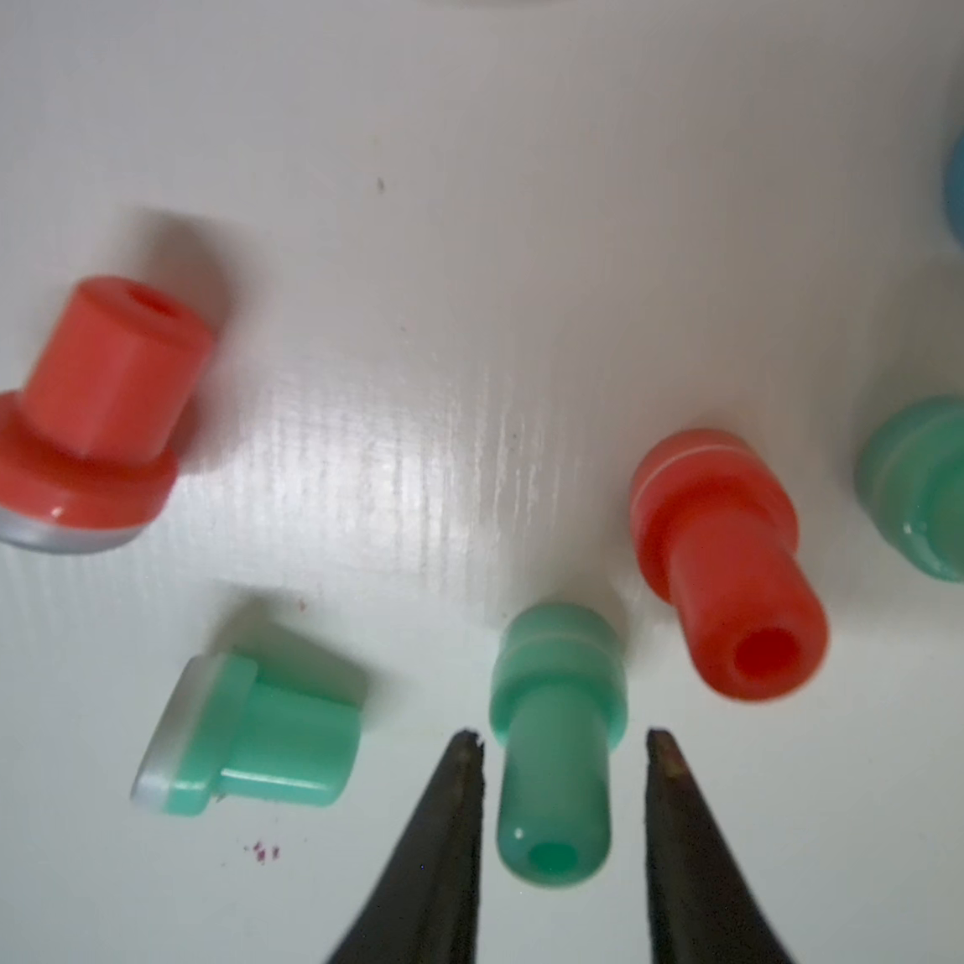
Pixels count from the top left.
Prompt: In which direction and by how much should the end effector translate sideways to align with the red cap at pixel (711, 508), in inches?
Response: Probably 0.8 in right.

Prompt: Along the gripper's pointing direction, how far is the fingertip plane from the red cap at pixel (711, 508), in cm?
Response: That'd be 0.9 cm.

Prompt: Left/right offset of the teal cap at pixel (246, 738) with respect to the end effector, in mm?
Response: 60 mm left, more or less.

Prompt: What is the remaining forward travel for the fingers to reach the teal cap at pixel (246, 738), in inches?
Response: Looks like 0.3 in.

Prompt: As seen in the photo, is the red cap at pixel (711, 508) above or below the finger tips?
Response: The red cap at pixel (711, 508) appears above the finger tips in the photo.

